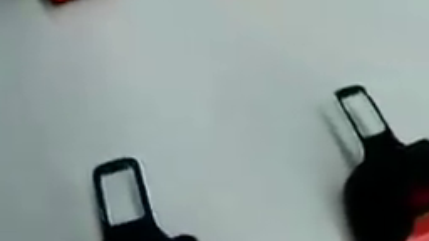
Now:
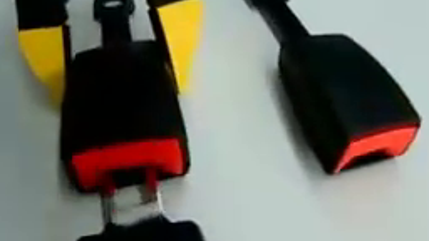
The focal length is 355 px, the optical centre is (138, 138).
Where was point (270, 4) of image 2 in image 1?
out of view
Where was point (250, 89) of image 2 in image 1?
out of view
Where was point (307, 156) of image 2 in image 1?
out of view
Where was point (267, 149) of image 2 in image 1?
out of view
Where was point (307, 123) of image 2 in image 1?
out of view
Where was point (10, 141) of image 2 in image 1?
[2, 3]
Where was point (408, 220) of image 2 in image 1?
out of view
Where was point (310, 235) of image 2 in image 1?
out of view
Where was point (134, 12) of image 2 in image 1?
out of view
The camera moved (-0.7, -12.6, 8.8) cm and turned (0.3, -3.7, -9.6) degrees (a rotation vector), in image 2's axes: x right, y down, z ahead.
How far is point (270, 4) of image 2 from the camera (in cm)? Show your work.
In image 1: out of view, so can't triangulate
Depth: about 21.4 cm
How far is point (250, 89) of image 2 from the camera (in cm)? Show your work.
In image 1: out of view, so can't triangulate
Depth: about 18.1 cm
